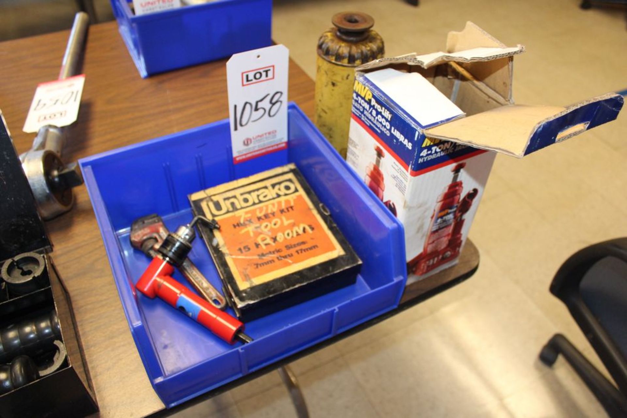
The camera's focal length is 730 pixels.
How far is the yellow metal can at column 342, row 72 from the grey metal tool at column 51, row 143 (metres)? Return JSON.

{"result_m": 0.435}

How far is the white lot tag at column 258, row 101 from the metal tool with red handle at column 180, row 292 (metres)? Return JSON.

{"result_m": 0.284}

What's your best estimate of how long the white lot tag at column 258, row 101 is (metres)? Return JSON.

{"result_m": 0.153}

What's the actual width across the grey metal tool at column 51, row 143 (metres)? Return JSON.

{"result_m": 0.070}

